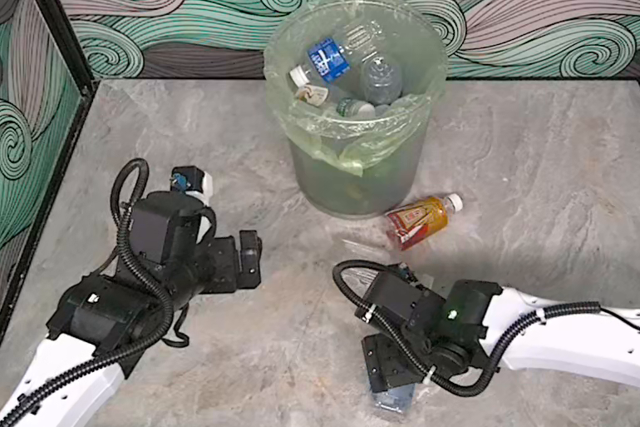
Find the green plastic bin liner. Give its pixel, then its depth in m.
(415, 34), 0.944 m
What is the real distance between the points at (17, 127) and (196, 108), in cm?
31.3
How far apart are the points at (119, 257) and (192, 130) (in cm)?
60.1
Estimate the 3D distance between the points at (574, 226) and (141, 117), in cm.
82.1
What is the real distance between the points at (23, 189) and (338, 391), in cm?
64.5
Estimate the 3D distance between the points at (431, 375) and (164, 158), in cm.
68.3
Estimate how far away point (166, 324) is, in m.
0.52
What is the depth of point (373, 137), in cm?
83.3
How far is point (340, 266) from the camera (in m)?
0.71
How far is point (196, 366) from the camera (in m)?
0.87
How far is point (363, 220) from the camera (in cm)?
102.6
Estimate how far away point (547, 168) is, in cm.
109.7
